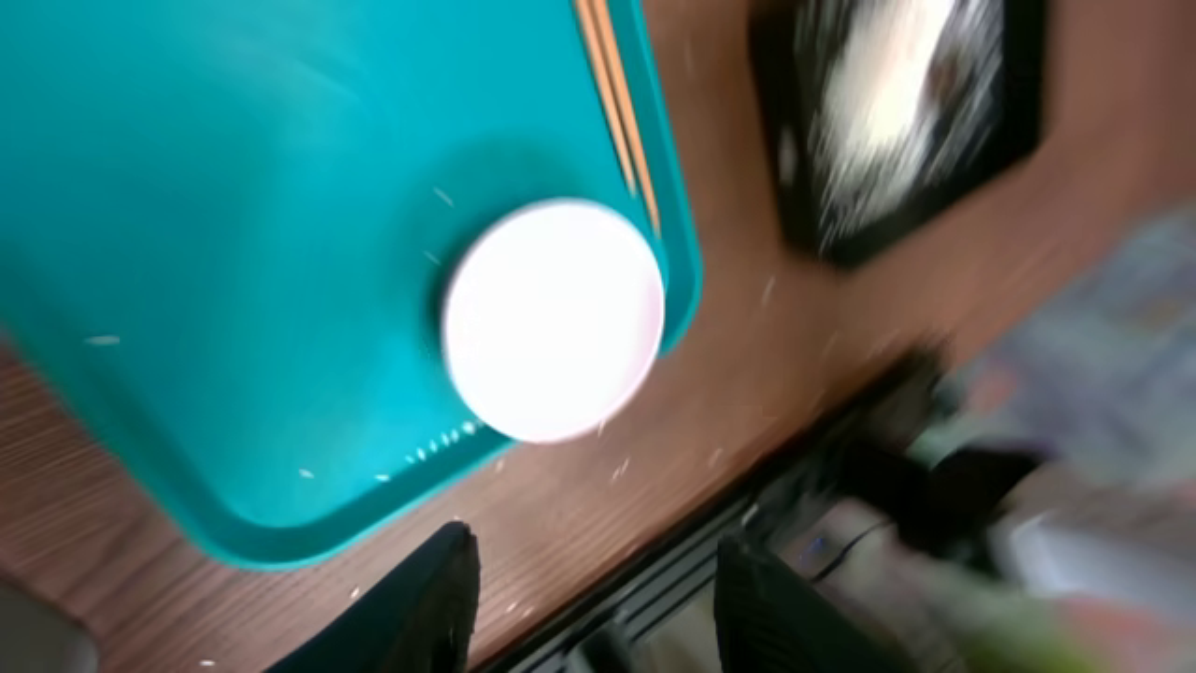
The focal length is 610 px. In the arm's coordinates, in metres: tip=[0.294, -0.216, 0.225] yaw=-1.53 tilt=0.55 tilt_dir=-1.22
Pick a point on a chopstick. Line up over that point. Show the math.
Chopstick: pixel (625, 113)
Spot straight below the gripper: (352, 283)
Offset right in the image ≈ 0.149 m
Offset up in the image ≈ 0.082 m
Image right, in the arm's axes = (cos(yaw), sin(yaw)) = (cos(-1.53), sin(-1.53)) = (0.041, -0.999)
Image up, in the arm's axes = (-sin(yaw), cos(yaw)) = (0.999, 0.041)
Move = offset right * image right + offset up * image up = 0.149 * (0.041, -0.999) + 0.082 * (0.999, 0.041) = (0.088, -0.145) m
New position = tip + move = (0.294, -0.216) + (0.088, -0.145) = (0.382, -0.361) m
Distance to move = sqrt(0.088^2 + (-0.145)^2) = 0.170 m
Lined up already (within 0.02 m)? 0.170 >= 0.02, so no
